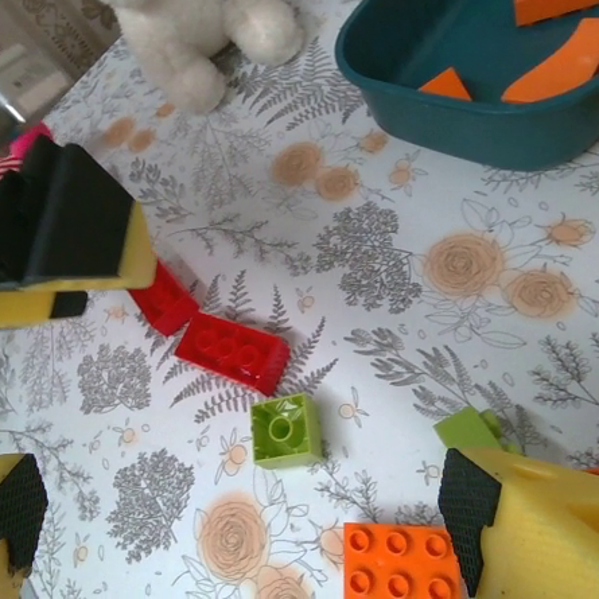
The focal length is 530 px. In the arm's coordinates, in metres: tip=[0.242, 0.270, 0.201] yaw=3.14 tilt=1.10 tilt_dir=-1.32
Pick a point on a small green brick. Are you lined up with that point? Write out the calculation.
Small green brick: at (284, 423)
Where the gripper would land, going straight down: (417, 564)
Gap right in the picture ≈ -0.055 m
Gap up in the picture ≈ 0.070 m
Picture right, in the arm's axes = (cos(yaw), sin(yaw)) = (cos(3.14), sin(3.14)) = (-1.000, 0.002)
Picture up, in the arm's axes = (-sin(yaw), cos(yaw)) = (-0.002, -1.000)
Move = gap right × picture right + gap up × picture up = -0.055 × (-1.000, 0.002) + 0.070 × (-0.002, -1.000) = (0.055, -0.070) m
New position = tip + move = (0.242, 0.270) + (0.055, -0.070) = (0.297, 0.200) m
Length of the move = √(0.055² + (-0.070)²) = 0.089 m
Lined up (within 0.02 m)? 0.089 ≥ 0.02, so no
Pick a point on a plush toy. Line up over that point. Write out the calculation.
Plush toy: at (183, 6)
Where the gripper would land, going straight down: (417, 564)
Gap right in the picture ≈ -0.086 m
Gap up in the picture ≈ 0.384 m
Picture right, in the arm's axes = (cos(yaw), sin(yaw)) = (cos(3.14), sin(3.14)) = (-1.000, 0.002)
Picture up, in the arm's axes = (-sin(yaw), cos(yaw)) = (-0.002, -1.000)
Move = gap right × picture right + gap up × picture up = -0.086 × (-1.000, 0.002) + 0.384 × (-0.002, -1.000) = (0.085, -0.384) m
New position = tip + move = (0.242, 0.270) + (0.085, -0.384) = (0.327, -0.114) m
Length of the move = √(0.085² + (-0.384)²) = 0.393 m
Lined up already (within 0.02 m)? 0.393 ≥ 0.02, so no
